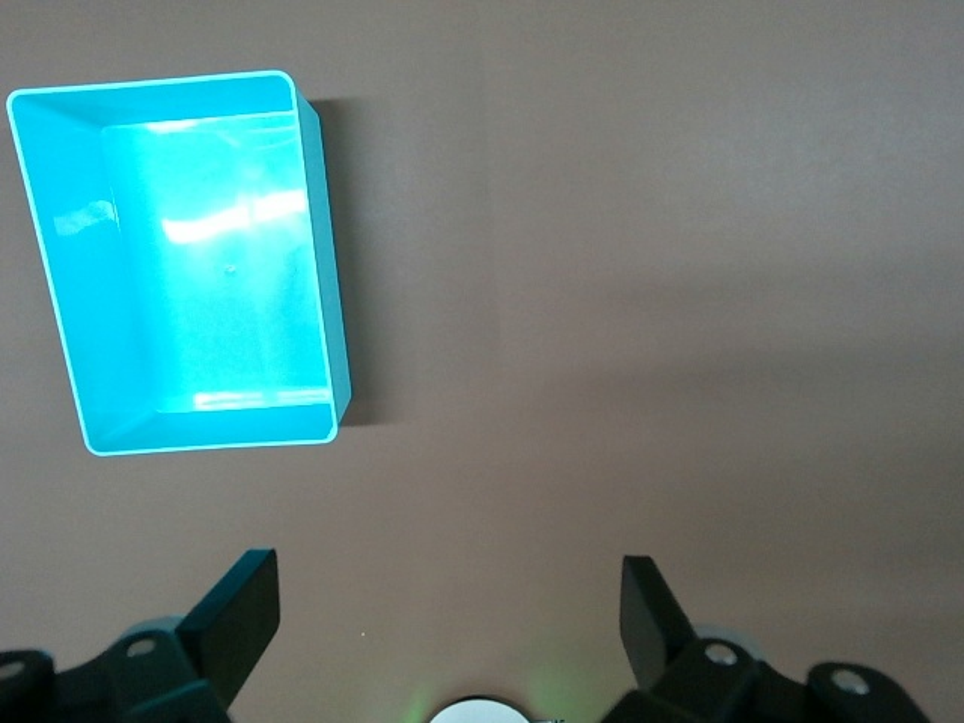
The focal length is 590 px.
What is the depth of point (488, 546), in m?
0.67
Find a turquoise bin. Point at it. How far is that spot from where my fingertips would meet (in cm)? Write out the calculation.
Where the fingertips would meet: at (450, 588), depth ≈ 16.4 cm
Turquoise bin: at (178, 189), depth ≈ 58.7 cm
Ahead = object depth − fingertip depth = 58.7 − 16.4 = 42.3 cm
Right of the fingertips ≈ -30.2 cm
Down from the fingertips ≈ -24.4 cm
Straight-line distance = √(ahead² + right² + down²) = √(42.3² + (-30.2)² + (-24.4)²) = 57.4 cm
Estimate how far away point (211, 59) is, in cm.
56.1
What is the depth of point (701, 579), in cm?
68.2
